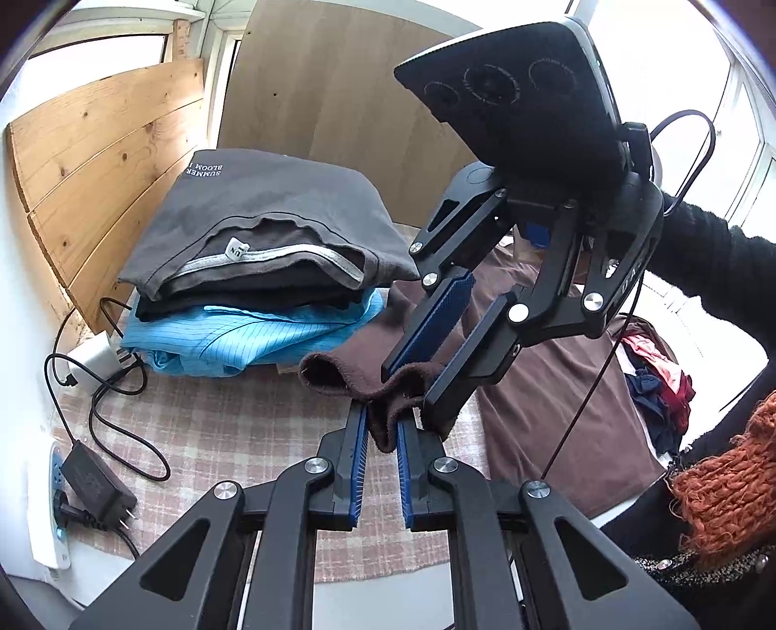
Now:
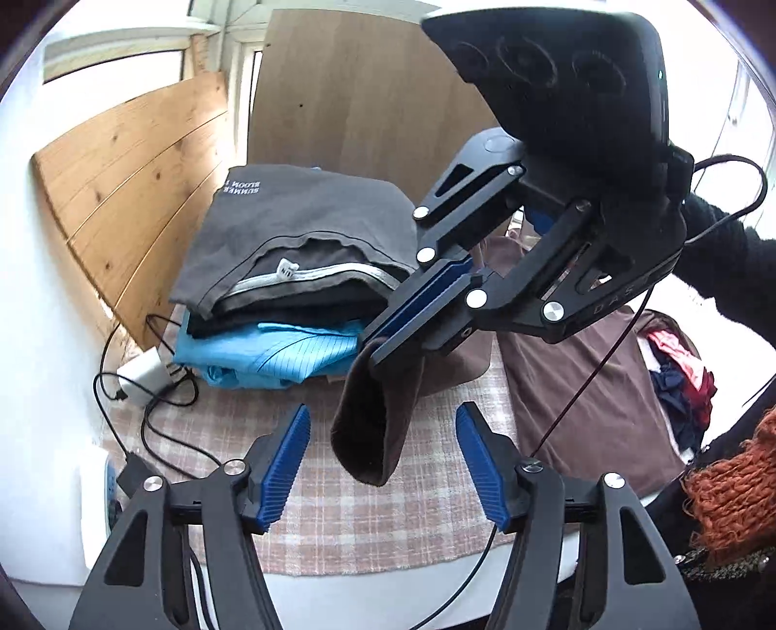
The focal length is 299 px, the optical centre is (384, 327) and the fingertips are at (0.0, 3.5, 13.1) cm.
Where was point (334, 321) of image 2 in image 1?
[284, 306]
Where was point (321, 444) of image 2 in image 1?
[269, 440]
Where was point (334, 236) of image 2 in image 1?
[289, 217]
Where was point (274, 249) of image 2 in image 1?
[226, 229]
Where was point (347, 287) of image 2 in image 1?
[298, 270]
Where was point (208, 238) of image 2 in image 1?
[164, 218]
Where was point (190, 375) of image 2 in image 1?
[140, 362]
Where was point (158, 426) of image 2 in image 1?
[105, 414]
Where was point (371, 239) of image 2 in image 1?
[328, 221]
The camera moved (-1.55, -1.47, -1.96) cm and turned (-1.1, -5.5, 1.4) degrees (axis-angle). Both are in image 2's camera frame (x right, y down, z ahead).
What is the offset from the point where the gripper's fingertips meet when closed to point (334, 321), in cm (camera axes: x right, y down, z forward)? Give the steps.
Same point in image 1: (284, 306)
Lens distortion: too large to triangulate
Estimated depth: about 26.0 cm
Right of the camera = (x - centre x) * depth / focal length = (334 - 384) * 26.0 / 299 = -4.3 cm
Down from the camera = (y - centre y) * depth / focal length = (321 - 327) * 26.0 / 299 = -0.5 cm
Offset = (right, down, depth) - fingertips = (-4.3, -0.5, 26.0) - (0.0, 3.5, 13.1) = (-4.3, -4.0, 12.9) cm
Between the fingers? no
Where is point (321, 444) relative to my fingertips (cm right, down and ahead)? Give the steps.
Same point in image 1: (269, 440)
Lens distortion: too large to triangulate
Estimated depth: about 26.7 cm
Right of the camera: about -6.1 cm
Down from the camera: about 11.3 cm
Offset = (right, down, depth) - fingertips = (-6.1, 11.3, 26.7) - (0.0, 3.5, 13.1) = (-6.1, 7.8, 13.6) cm
Between the fingers? no
